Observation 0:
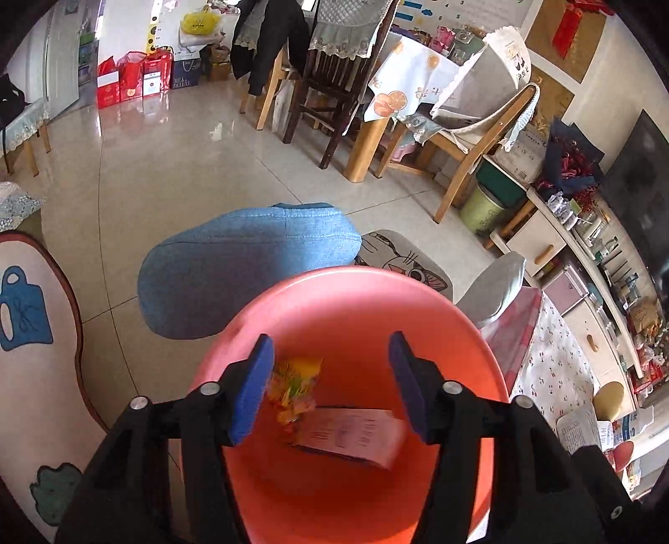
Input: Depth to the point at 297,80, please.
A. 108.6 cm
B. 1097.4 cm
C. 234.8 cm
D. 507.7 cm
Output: A
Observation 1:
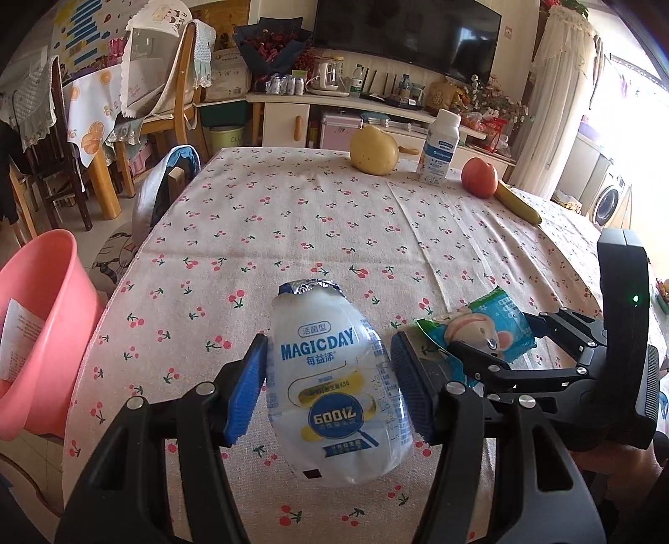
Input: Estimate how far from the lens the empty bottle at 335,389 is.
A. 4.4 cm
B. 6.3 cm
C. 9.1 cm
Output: C
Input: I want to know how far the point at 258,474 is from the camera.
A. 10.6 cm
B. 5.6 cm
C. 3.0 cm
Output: A
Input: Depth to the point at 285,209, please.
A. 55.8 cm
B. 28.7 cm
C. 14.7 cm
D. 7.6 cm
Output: B
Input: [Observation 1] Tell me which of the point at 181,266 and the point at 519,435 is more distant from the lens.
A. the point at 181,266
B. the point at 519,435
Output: A
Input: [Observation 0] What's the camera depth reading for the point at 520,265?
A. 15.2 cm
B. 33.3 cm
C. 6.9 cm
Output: B
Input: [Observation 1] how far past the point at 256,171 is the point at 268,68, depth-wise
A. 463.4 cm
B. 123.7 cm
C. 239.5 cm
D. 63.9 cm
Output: D
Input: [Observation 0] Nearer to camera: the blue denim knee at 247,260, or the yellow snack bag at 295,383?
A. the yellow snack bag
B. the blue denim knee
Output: A
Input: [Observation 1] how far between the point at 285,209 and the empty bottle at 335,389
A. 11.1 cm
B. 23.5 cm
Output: B
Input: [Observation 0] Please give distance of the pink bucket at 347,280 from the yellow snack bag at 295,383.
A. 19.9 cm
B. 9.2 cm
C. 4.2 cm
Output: B
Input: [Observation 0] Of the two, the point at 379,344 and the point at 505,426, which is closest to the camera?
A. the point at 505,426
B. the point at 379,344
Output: A
